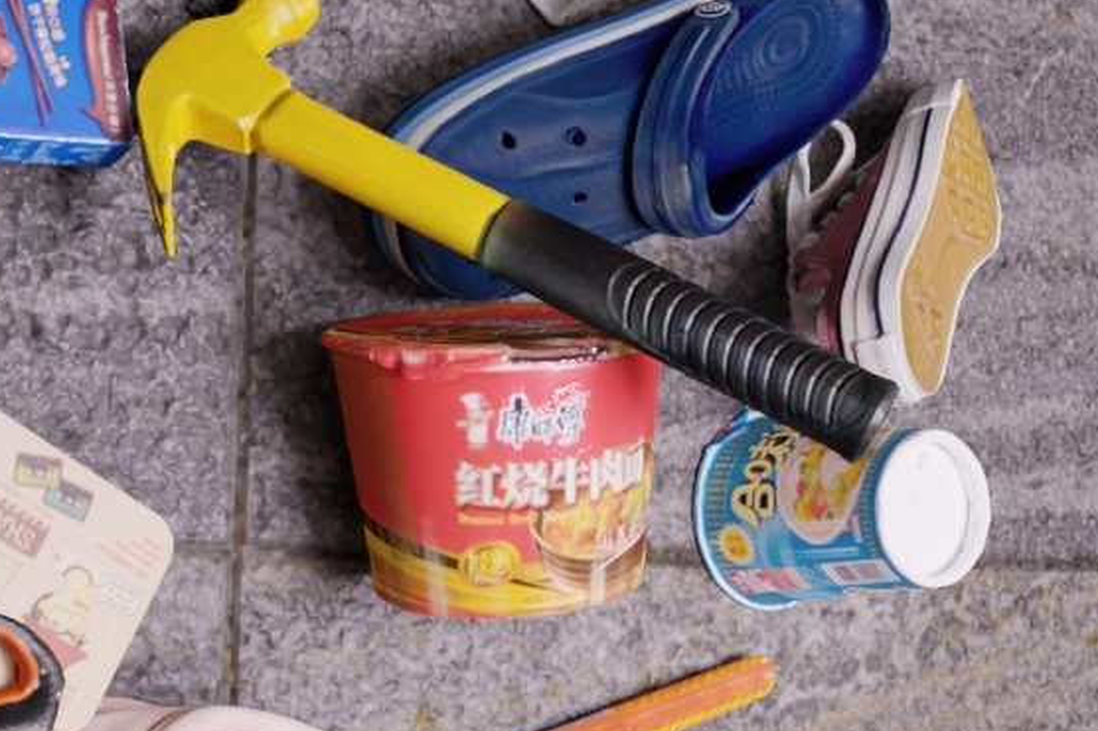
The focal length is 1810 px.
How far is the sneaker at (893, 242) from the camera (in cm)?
87.2
